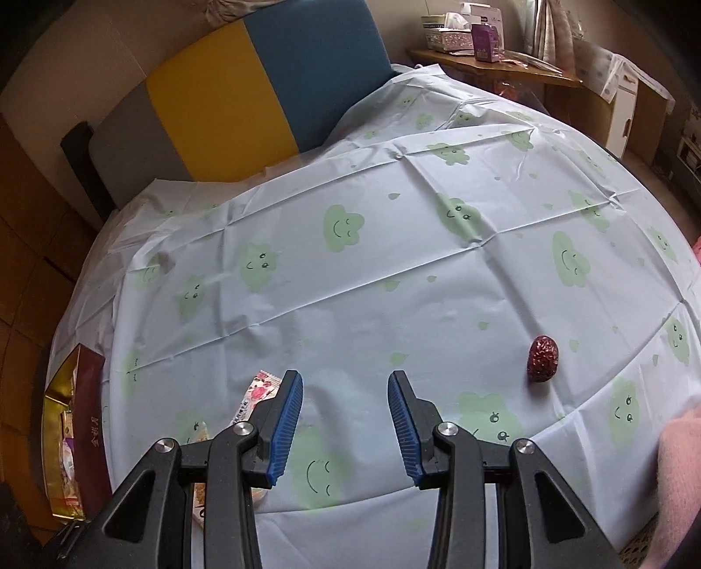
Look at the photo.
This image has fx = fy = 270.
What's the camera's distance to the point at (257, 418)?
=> 8.3 cm
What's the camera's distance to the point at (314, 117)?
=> 68.5 cm
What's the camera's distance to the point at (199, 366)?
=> 23.8 cm
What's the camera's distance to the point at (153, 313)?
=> 29.5 cm
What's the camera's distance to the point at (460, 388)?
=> 17.3 cm
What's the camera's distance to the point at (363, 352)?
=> 20.7 cm
